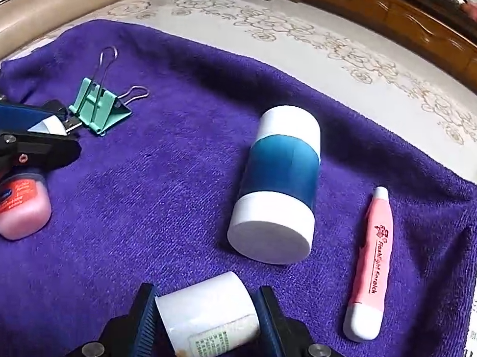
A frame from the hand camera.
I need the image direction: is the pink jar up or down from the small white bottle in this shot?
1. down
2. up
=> 2
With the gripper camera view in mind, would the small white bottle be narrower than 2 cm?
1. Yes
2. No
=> 2
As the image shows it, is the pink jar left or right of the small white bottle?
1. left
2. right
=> 1
